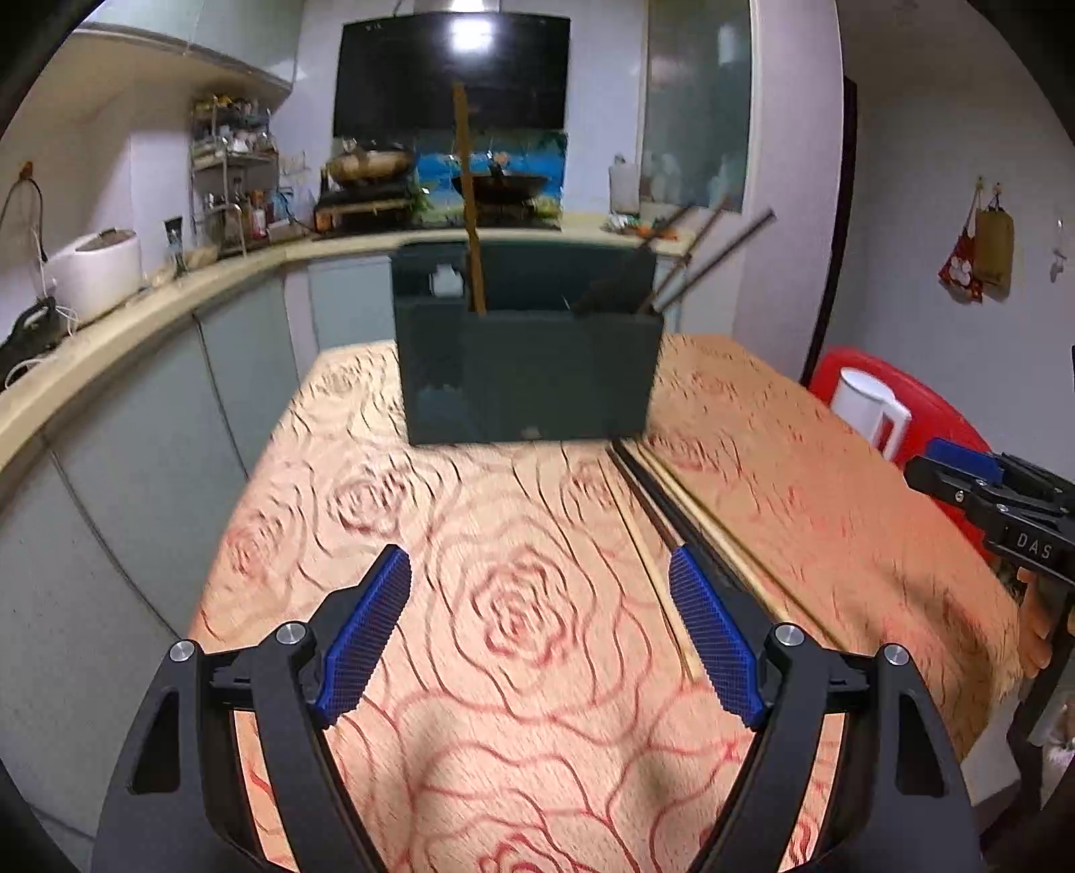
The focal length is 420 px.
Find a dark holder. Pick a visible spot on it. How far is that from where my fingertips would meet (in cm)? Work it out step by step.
Where the fingertips would meet: pixel (535, 553), depth ≈ 13.1 cm
Dark holder: pixel (528, 368), depth ≈ 31.2 cm
Ahead = object depth − fingertip depth = 31.2 − 13.1 = 18.1 cm
Right of the fingertips ≈ -0.6 cm
Down from the fingertips ≈ -9.3 cm
Straight-line distance = √(ahead² + right² + down²) = √(18.1² + (-0.6)² + (-9.3)²) = 20.4 cm
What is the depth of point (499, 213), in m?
1.224
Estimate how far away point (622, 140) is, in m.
1.313
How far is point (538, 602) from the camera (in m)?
0.222
